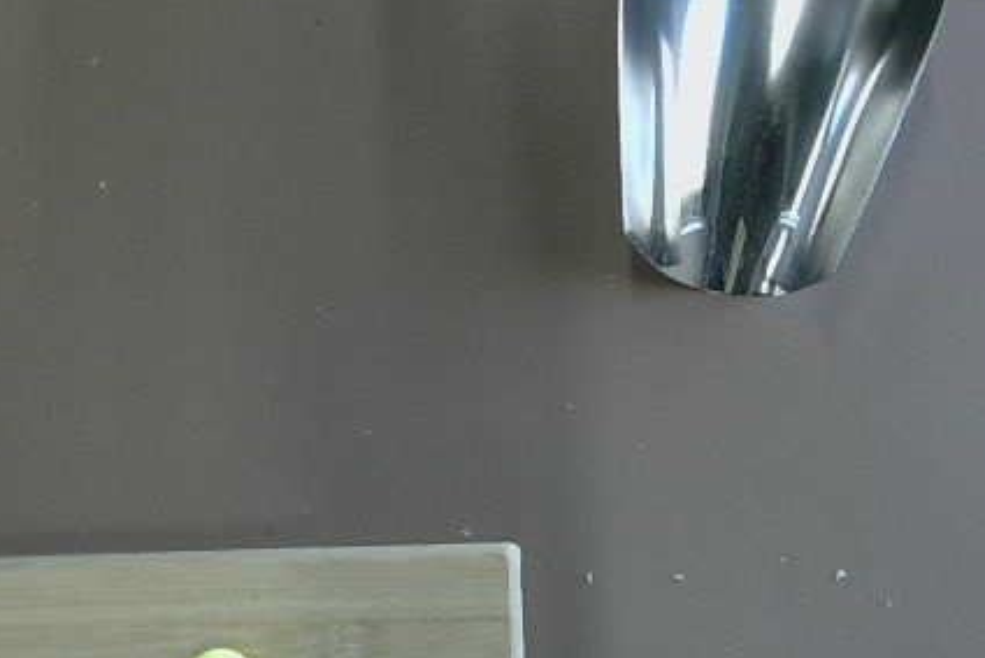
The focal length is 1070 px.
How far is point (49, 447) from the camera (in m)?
0.360
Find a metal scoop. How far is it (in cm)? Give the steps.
Position in the image: (781, 108)
Opposite edges: (619, 5), (942, 5)
Size in pixels = 942 - 619 = 323 px
Real size ≈ 9.7 cm
Depth = focal length * real size / size in pixels = 1070 * 9.7 / 323 = 32.1 cm
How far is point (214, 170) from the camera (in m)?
0.364
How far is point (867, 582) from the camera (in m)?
0.347
